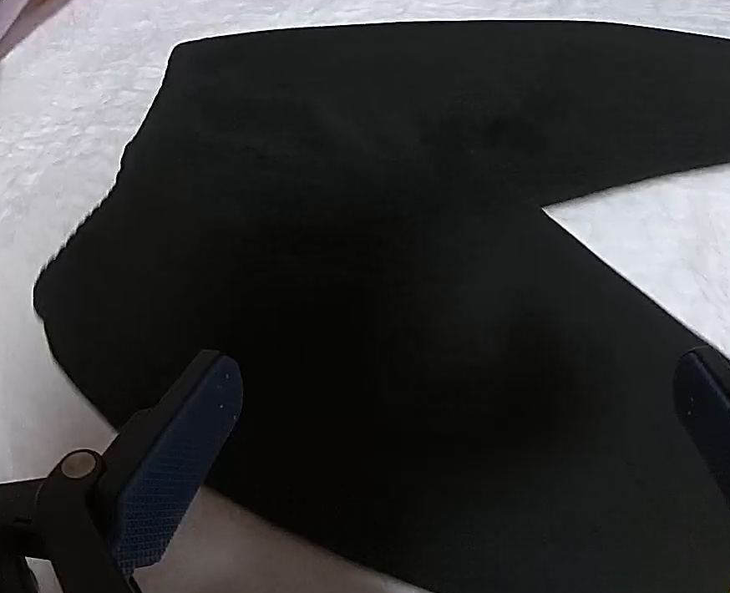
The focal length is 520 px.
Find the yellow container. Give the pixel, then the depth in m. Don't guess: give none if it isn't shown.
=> none
Give the depth of the pants seen at (397,258) relative to the camera. Don't guess: give none if it isn't shown.
=> 0.220 m
What's the spatial distance between the spot at (651,438) and the spot at (590,79)?
=> 0.189 m
How far from the spot at (595,466) is the spot at (570,472)?
=> 0.010 m
